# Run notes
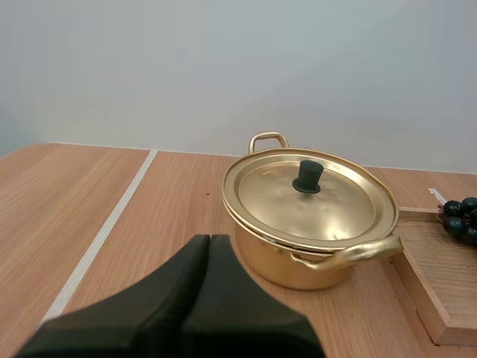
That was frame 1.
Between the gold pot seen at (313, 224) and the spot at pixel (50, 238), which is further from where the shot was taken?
For the spot at pixel (50, 238) versus the gold pot seen at (313, 224), the deeper object is the spot at pixel (50, 238).

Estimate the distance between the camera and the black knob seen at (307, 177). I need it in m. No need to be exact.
The distance from the camera to the black knob seen at (307, 177) is 0.27 meters.

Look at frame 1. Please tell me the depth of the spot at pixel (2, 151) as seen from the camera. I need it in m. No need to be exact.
The distance between the lens and the spot at pixel (2, 151) is 0.51 meters.

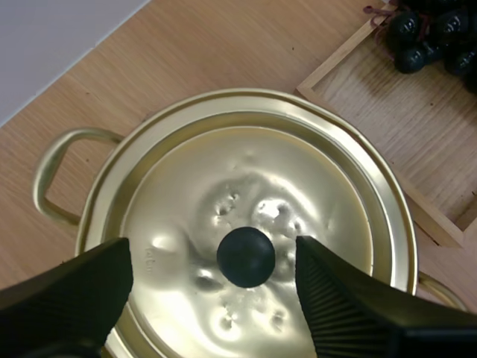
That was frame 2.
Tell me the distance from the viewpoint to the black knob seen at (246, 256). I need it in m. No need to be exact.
The camera depth at the black knob seen at (246, 256) is 0.12 meters.

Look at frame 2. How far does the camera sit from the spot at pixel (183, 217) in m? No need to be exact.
Along the camera's viewing axis, the spot at pixel (183, 217) is 0.15 meters out.

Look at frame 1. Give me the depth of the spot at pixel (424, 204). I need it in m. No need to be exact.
The depth of the spot at pixel (424, 204) is 0.41 meters.

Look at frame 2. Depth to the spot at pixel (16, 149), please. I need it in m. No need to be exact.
Measured from the camera, the spot at pixel (16, 149) is 0.23 meters away.

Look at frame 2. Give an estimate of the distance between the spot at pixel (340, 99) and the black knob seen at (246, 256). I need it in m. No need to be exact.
The real-world distance between the spot at pixel (340, 99) and the black knob seen at (246, 256) is approximately 0.16 meters.

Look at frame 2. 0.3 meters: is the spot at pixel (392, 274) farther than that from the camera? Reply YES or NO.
NO

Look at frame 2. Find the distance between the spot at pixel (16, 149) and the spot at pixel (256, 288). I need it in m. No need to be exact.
Measured in 3D, the distance from the spot at pixel (16, 149) to the spot at pixel (256, 288) is 0.22 meters.

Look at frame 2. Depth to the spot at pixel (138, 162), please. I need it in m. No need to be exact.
The camera's distance to the spot at pixel (138, 162) comes out to 0.15 meters.

